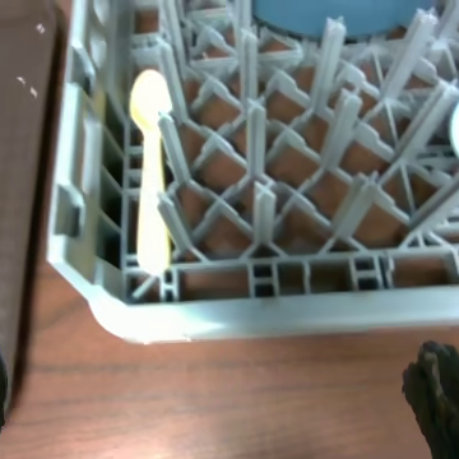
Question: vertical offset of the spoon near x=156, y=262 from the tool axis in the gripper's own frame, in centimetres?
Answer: The gripper's vertical error to the spoon near x=156, y=262, expressed in its own frame, is 6.5 centimetres down.

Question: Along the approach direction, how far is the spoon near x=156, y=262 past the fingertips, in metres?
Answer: Looks like 0.172 metres.

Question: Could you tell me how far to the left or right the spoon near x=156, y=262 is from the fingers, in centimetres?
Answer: 3.1 centimetres left to line up with the spoon near x=156, y=262.

